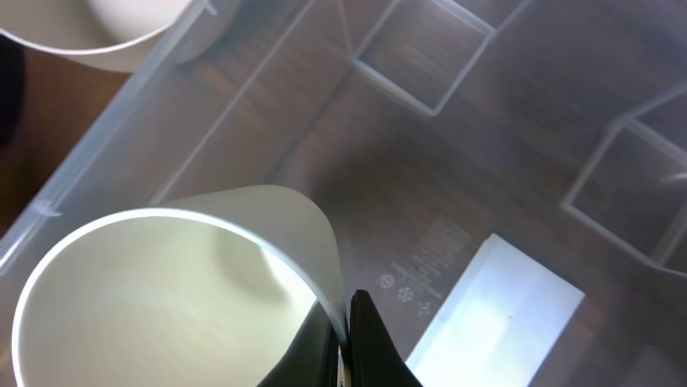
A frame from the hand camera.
range to the white rectangular label near 503,305 - 224 millimeters
range the white rectangular label near 503,305 to the cream plastic cup near 160,290 - 201 millimeters
the spot at pixel 335,135 rearward offset from the cream plastic cup near 160,290 - 116 millimeters
the spot at pixel 640,244 depth from viewpoint - 227 millimeters
